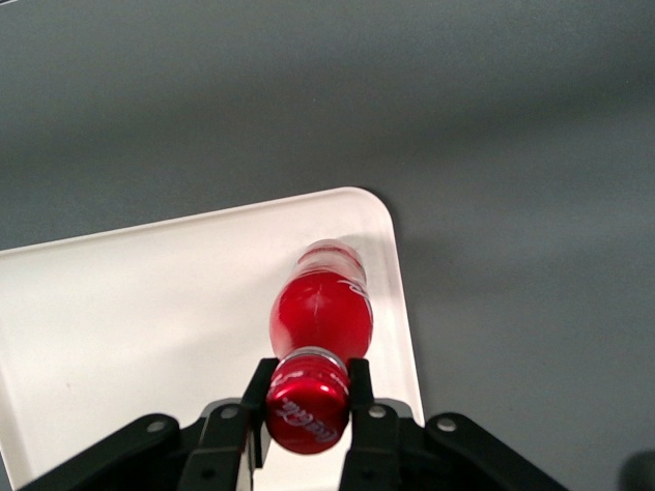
In this image, the depth of pixel (84, 330) is roughly 34.2 cm.
In this image, the depth of pixel (81, 430) is roughly 35.4 cm.
Seen from the camera, pixel (121, 150) lies at a depth of 32.1 cm.
Seen from the camera, pixel (100, 179) lies at a depth of 32.5 cm.
From the viewpoint of this photo, pixel (100, 331) is 34.1 cm away.
